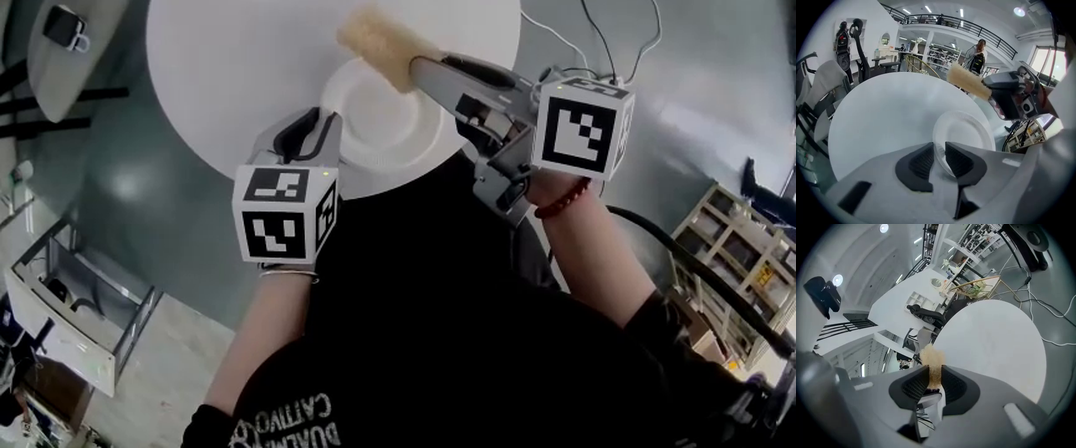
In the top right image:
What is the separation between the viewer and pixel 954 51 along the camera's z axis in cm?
289.3

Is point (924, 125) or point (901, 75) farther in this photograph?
point (901, 75)

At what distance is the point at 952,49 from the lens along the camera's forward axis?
2.813m

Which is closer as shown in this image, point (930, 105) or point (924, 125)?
point (924, 125)

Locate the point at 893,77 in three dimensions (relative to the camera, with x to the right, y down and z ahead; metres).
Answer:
(-0.184, -0.131, 0.226)

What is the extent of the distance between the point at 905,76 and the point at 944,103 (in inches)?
8.40

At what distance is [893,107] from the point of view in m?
0.146

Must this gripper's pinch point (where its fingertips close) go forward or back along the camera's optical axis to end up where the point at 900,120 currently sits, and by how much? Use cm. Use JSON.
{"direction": "forward", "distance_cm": 2.5}

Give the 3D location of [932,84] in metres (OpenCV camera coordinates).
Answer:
(-0.021, -0.119, 0.294)

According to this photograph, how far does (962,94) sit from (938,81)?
0.139 metres

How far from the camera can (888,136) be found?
0.339 feet

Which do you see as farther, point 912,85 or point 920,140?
point 912,85

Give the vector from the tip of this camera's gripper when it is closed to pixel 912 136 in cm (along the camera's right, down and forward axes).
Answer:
(-5.9, 0.0, 1.2)

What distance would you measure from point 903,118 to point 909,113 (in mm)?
20

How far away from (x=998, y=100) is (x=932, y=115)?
158 millimetres

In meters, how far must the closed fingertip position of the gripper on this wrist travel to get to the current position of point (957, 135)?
0.053

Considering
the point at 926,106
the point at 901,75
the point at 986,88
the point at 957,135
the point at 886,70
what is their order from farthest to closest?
1. the point at 886,70
2. the point at 901,75
3. the point at 926,106
4. the point at 957,135
5. the point at 986,88

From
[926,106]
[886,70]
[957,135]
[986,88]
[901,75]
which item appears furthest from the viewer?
[886,70]

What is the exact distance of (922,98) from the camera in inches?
8.16

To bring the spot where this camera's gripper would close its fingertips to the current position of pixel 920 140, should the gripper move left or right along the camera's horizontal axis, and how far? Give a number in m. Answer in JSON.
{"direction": "left", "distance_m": 0.041}

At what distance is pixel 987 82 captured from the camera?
0.098 meters

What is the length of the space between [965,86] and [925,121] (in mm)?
117

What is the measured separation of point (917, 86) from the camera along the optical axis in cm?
24.5

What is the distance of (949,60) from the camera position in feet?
10.651

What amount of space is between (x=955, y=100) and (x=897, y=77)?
0.846 ft

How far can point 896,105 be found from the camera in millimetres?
155

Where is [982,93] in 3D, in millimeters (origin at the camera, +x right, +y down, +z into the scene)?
(81, -29, 105)
